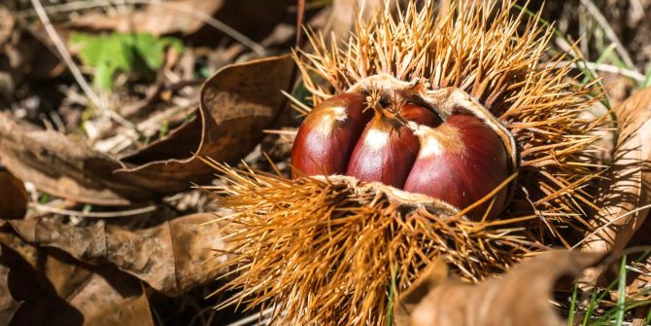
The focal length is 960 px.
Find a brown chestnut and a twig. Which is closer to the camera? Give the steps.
Brown chestnut: at (461, 163), depth ≈ 24.4 cm
Twig: at (93, 213), depth ≈ 33.4 cm
Comparison: 24.4 < 33.4
Closer to the camera: brown chestnut
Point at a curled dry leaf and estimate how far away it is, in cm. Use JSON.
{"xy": [139, 248], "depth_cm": 29.1}
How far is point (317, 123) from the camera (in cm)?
25.7
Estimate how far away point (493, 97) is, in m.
0.264
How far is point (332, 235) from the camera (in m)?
0.245
